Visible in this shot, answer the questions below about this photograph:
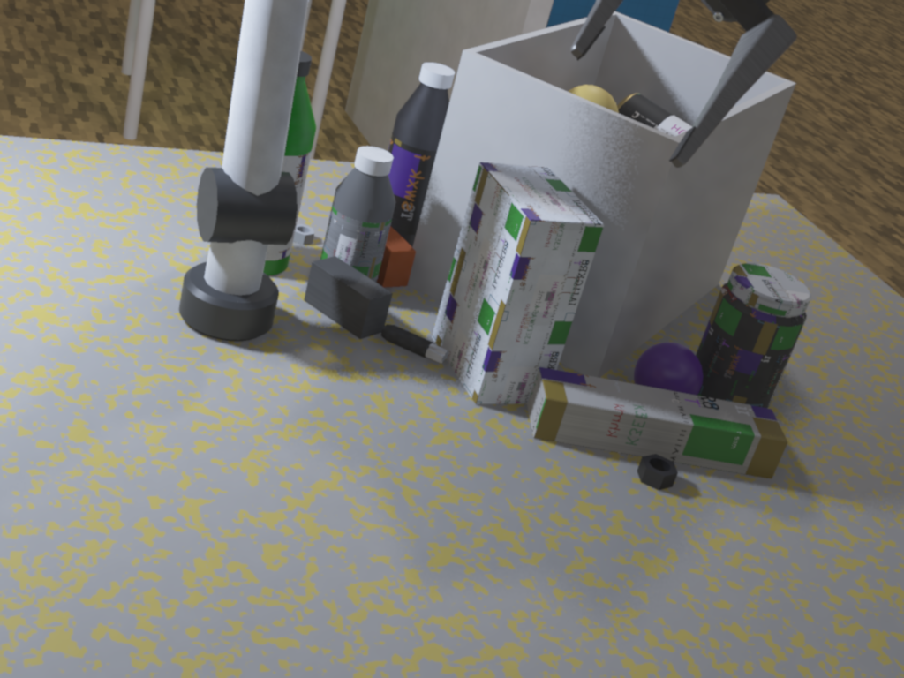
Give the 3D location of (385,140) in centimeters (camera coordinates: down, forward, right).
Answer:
(-44.9, 302.7, -15.1)

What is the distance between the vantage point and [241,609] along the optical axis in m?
0.79

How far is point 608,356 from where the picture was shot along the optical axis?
1133 mm

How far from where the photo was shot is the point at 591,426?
1027mm

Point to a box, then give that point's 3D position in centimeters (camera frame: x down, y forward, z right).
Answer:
[655,423], at (6.5, 102.9, 15.7)

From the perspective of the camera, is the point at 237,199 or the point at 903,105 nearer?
the point at 237,199

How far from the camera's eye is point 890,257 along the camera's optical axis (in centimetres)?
331.6

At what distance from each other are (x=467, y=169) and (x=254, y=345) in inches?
9.45

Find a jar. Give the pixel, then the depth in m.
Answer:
[751, 335], 1.095 m

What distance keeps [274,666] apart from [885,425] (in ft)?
2.17

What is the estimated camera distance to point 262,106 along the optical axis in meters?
0.97

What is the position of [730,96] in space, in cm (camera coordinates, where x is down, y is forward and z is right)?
(-10.7, 59.3, 12.3)

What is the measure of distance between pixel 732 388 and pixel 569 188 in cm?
21.7

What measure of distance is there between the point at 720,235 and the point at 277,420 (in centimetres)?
52.5

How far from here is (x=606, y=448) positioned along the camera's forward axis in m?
1.04

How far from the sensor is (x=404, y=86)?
2.93 m

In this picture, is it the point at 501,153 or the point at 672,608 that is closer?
the point at 672,608

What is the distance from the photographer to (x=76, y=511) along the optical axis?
827 millimetres

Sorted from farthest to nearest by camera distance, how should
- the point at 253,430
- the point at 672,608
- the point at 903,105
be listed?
the point at 903,105
the point at 253,430
the point at 672,608
